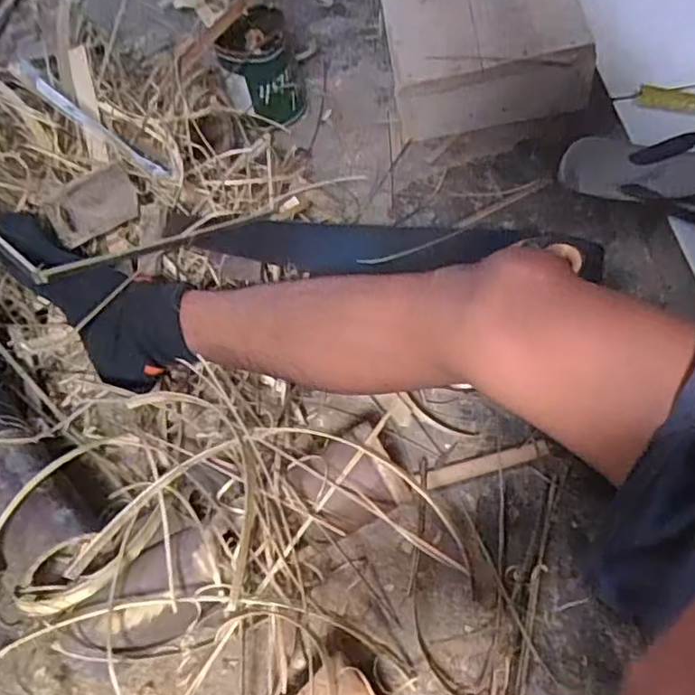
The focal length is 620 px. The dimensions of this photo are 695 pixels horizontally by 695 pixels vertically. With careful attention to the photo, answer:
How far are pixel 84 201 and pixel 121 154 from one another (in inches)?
2.51

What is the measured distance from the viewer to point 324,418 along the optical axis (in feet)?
2.081

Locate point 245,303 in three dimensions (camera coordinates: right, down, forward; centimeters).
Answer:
(-9.5, -4.0, 59.3)

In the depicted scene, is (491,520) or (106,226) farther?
(106,226)

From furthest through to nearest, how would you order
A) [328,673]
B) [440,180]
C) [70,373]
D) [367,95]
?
[367,95] → [440,180] → [70,373] → [328,673]

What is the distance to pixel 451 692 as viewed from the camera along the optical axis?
483 millimetres

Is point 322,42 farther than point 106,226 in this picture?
Yes

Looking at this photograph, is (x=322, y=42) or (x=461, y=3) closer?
(x=461, y=3)

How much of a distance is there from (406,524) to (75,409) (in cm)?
36.2

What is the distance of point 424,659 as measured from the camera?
1.662 ft

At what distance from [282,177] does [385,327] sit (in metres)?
0.289

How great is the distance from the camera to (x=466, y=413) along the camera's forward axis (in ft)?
2.006

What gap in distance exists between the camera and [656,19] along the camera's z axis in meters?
1.028

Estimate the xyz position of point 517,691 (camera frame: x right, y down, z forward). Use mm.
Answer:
(138, 279, 482)

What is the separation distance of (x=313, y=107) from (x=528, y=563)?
2.099 feet

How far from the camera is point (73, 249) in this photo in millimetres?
687

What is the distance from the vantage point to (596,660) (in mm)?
487

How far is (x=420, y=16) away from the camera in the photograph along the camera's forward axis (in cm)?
76.7

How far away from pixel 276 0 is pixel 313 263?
0.514m

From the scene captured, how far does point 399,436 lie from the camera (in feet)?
2.003

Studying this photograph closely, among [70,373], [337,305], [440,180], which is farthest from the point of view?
[440,180]

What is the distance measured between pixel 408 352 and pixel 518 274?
4.30 inches

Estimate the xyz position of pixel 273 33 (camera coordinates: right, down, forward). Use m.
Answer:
(-0.092, -0.394, 0.823)
